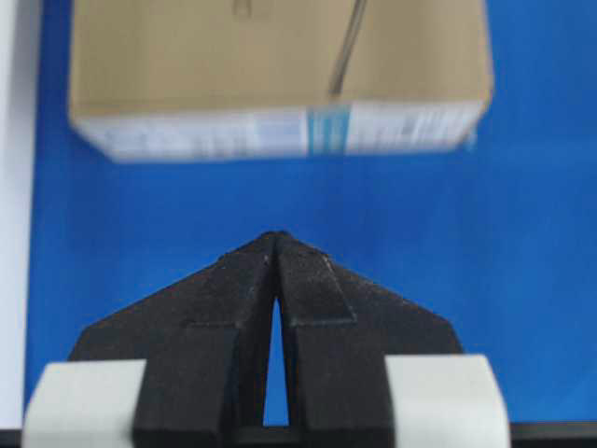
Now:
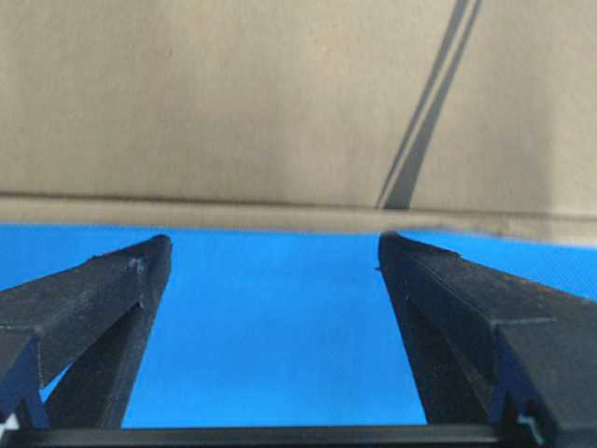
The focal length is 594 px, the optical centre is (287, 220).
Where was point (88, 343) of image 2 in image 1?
on the gripper
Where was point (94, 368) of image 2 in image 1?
on the gripper
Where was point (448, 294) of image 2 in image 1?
on the gripper
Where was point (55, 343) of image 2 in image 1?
on the gripper
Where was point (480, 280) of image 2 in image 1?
on the gripper
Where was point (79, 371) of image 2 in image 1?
on the gripper
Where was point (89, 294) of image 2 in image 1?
on the gripper
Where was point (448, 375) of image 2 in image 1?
on the gripper
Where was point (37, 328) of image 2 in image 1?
on the gripper
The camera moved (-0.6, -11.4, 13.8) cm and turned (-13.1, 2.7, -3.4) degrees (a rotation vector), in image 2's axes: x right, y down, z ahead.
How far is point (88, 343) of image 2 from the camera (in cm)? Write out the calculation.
Match in image 1: it moves with the camera, so can't triangulate
Depth by eye ≈ 11.0 cm
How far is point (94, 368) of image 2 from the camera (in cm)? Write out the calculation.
Match in image 1: it moves with the camera, so can't triangulate
Depth by eye ≈ 13.2 cm
